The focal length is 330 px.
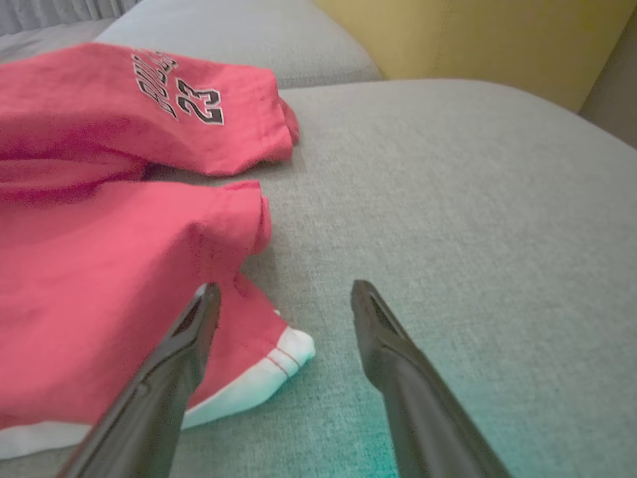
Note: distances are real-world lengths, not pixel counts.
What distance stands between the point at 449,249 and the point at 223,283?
0.360 feet

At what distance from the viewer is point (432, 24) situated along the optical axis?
1.558 feet

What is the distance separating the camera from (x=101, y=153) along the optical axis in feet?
0.53

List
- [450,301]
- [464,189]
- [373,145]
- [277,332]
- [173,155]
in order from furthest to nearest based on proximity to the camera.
1. [373,145]
2. [464,189]
3. [173,155]
4. [450,301]
5. [277,332]

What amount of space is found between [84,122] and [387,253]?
0.520ft

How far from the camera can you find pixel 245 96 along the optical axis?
22.9 centimetres

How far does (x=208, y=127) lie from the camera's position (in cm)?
20.8

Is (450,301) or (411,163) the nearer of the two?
(450,301)

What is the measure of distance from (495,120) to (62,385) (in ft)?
1.10

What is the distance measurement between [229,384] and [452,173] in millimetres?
184

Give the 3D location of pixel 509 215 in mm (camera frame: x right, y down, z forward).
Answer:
(103, -12, 191)

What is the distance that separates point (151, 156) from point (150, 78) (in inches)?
1.90

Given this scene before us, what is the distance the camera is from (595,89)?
1.849ft

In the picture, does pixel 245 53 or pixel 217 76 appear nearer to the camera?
pixel 217 76

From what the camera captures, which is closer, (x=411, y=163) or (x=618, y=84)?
(x=411, y=163)

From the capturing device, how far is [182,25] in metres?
0.60

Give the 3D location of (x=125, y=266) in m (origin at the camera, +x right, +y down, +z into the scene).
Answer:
(-0.070, 0.010, 0.112)

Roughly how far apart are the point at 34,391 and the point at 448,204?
20.1 centimetres

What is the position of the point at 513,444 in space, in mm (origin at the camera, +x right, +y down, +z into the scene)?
(65, 68, 109)

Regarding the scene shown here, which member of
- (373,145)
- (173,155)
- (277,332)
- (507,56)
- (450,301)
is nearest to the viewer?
(277,332)

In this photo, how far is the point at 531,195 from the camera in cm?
20.8

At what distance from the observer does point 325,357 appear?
0.12 metres

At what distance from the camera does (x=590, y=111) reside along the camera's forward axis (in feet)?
1.89
